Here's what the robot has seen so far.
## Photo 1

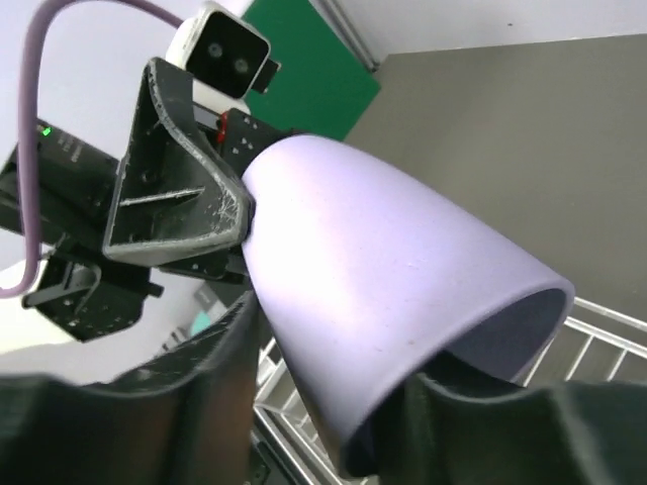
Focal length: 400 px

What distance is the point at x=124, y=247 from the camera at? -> Roughly 16.3 cm.
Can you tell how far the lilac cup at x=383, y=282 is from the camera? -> Depth: 9.5 cm.
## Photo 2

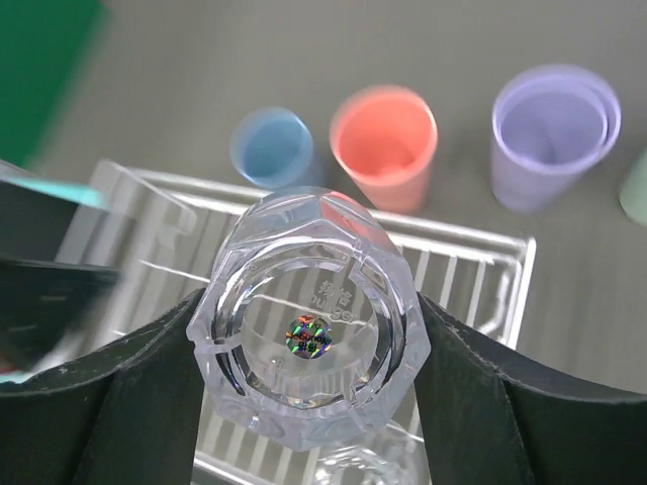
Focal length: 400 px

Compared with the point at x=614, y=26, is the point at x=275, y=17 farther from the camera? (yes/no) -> yes
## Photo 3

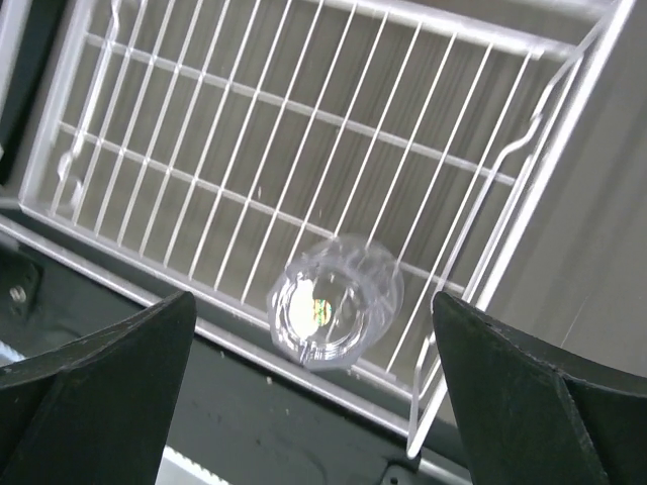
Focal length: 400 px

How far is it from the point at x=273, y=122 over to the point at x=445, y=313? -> Around 27.7 cm, point to point.
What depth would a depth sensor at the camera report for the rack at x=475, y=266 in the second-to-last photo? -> Its depth is about 40.7 cm.
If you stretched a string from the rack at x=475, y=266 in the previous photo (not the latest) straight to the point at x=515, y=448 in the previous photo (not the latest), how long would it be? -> approx 36.8 cm
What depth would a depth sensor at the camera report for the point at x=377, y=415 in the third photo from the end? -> Maybe 10.7 cm.
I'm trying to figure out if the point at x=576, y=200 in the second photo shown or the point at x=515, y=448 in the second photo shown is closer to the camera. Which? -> The point at x=515, y=448 in the second photo shown is nearer the lens.
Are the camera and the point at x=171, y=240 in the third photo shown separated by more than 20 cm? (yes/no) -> yes
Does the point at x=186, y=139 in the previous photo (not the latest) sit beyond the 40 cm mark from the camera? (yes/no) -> yes
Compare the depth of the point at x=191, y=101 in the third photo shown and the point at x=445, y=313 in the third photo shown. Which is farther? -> That's the point at x=191, y=101 in the third photo shown.
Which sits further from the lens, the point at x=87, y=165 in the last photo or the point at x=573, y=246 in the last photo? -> Looks like the point at x=87, y=165 in the last photo.
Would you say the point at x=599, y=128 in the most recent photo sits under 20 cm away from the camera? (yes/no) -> no
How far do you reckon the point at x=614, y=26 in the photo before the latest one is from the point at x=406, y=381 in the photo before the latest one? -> I get 52.2 cm.
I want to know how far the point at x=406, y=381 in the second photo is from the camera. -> Estimated at 11.0 cm.
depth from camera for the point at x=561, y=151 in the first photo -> Roughly 50.3 cm.
